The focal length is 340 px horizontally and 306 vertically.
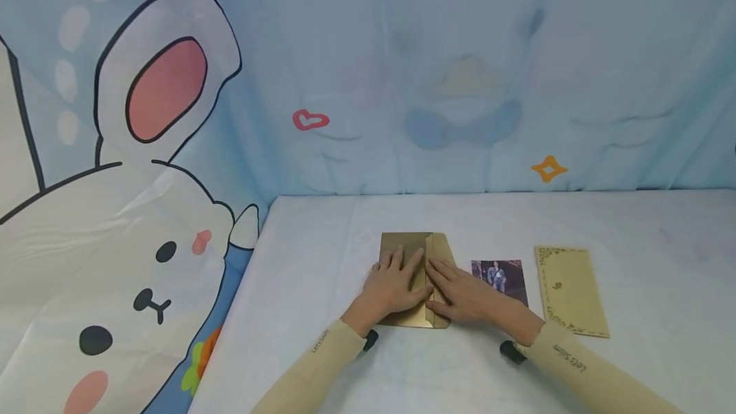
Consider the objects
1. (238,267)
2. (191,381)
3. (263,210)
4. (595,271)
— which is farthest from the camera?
(263,210)

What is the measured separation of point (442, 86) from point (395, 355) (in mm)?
510

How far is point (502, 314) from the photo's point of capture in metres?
0.521

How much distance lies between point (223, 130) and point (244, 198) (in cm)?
19.9

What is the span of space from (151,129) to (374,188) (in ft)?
1.586

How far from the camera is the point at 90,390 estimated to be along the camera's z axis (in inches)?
15.70

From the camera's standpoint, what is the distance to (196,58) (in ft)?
1.699

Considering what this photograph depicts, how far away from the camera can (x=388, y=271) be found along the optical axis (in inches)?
24.98

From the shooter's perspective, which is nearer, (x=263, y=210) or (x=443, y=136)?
(x=443, y=136)

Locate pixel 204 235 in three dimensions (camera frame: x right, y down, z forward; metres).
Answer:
(-0.304, 0.058, 0.624)

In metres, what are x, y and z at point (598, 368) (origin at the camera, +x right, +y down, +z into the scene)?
(0.275, 0.215, 0.425)

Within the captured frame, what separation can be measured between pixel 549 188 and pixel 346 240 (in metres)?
0.472

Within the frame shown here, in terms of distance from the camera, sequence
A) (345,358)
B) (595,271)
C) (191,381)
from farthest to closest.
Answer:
(595,271), (191,381), (345,358)

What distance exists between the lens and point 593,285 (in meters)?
0.611

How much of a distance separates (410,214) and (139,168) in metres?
0.534

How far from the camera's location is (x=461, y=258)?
2.267ft

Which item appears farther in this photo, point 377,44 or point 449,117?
point 449,117

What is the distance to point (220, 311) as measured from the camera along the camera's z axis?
66.8 cm

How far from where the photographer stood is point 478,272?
66.7 centimetres

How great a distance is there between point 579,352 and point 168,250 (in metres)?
0.606

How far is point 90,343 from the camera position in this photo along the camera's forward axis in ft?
1.350

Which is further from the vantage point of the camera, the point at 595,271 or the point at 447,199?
the point at 447,199

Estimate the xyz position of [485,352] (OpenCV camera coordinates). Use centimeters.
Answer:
(19.1, 26.3, 57.3)
